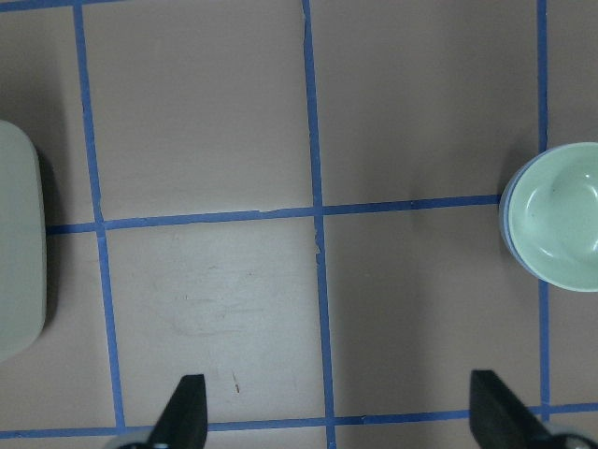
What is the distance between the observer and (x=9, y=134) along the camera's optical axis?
1.406 ft

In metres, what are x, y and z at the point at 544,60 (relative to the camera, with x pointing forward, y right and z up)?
(0.446, 0.251, 0.171)

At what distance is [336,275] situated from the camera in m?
0.472

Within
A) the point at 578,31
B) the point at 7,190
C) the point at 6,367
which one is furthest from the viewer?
the point at 6,367

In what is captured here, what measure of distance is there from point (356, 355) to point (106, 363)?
280 mm

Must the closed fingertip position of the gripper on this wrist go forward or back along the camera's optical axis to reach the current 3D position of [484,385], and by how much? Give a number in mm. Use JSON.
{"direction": "back", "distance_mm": 27}

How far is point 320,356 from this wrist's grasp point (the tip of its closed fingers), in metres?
0.332

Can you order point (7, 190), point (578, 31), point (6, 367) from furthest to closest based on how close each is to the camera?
point (6, 367) → point (578, 31) → point (7, 190)

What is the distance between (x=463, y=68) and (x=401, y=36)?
0.073 m

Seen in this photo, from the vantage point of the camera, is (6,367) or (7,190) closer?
(7,190)

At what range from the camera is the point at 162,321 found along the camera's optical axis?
481 millimetres

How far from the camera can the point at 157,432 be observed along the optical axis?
0.112 metres

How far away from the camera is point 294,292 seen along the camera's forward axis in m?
0.475

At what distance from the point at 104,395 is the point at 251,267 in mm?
225

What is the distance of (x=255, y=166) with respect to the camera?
0.463 meters

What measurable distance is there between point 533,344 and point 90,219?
504 mm

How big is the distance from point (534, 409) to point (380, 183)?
0.304 metres

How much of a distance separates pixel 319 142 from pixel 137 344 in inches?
11.82

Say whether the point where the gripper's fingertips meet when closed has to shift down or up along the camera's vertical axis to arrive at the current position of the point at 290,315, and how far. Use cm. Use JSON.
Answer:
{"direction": "down", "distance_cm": 4.1}

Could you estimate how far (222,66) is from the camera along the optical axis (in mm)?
455

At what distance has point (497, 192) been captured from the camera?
46.1 cm

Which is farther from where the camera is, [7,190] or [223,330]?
[223,330]

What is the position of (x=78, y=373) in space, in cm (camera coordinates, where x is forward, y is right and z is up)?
(48.9, -25.3, -16.7)

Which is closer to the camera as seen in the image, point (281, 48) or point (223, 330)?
point (281, 48)

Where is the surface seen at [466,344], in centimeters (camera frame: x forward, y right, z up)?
(47.5, 18.1, -13.0)

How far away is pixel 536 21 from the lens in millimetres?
442

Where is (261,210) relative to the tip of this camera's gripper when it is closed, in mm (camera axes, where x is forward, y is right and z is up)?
(307, -56, 75)
